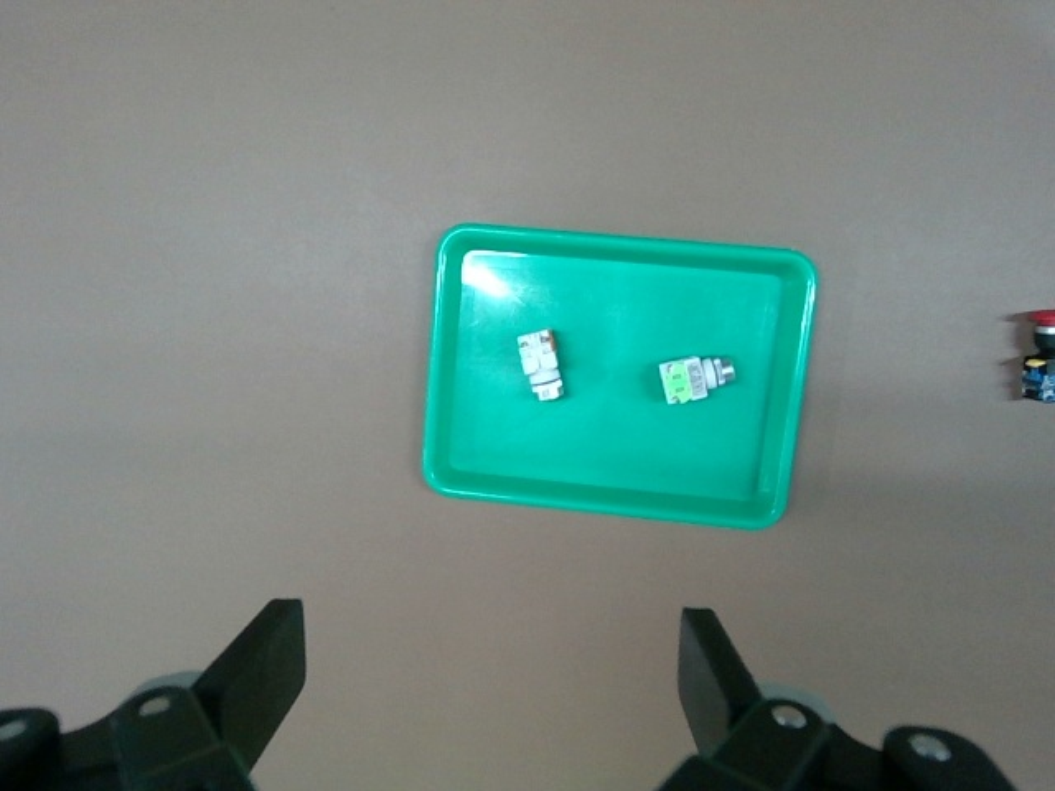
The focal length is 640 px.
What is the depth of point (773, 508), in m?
0.579
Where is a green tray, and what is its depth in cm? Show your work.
Pixel: (628, 304)
Edges: (431, 360), (802, 392)
Span in pixels = sqrt((802 - 431)^2 + (392 - 360)^2) = 372 px
Physical span ≈ 33.5 cm
Distance = focal length * physical span / span in pixels = 640 * 33.5 / 372 = 57.6 cm
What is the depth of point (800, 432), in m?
0.594
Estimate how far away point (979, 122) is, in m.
0.547
